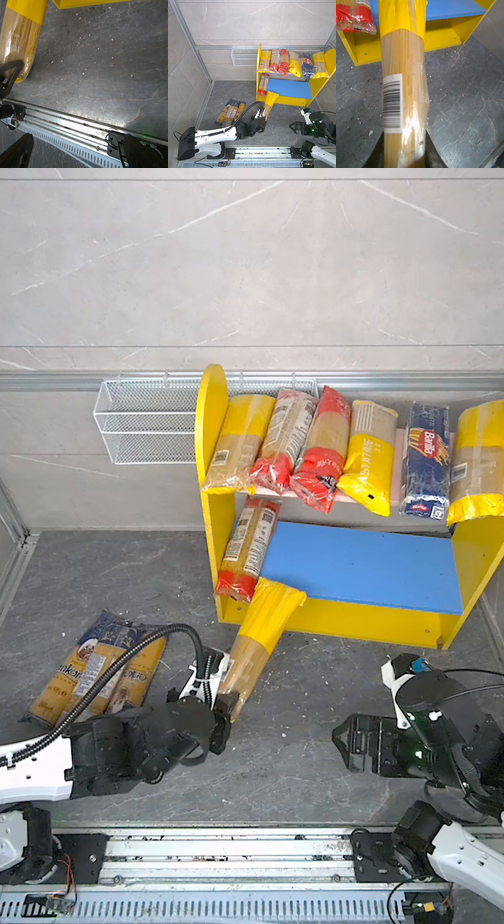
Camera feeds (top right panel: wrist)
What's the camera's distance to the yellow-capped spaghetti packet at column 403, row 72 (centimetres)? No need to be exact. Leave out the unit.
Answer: 7
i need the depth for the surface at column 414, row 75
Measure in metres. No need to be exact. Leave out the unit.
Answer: 0.08
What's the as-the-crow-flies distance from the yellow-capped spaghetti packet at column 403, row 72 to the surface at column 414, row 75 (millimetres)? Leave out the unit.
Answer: 10
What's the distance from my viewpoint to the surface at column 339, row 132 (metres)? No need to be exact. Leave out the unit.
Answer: 0.21
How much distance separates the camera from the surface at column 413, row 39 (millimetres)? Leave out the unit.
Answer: 88
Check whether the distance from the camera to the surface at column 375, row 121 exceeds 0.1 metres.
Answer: Yes
